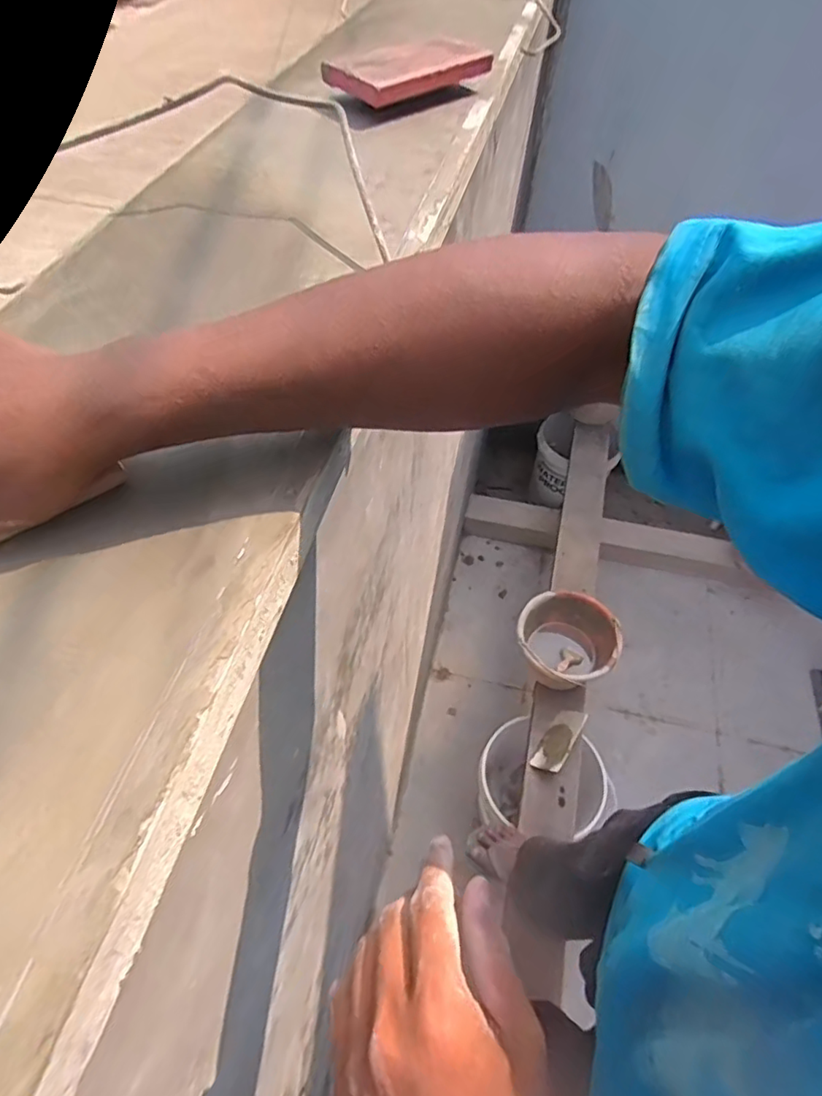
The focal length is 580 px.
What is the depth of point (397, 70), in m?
0.54
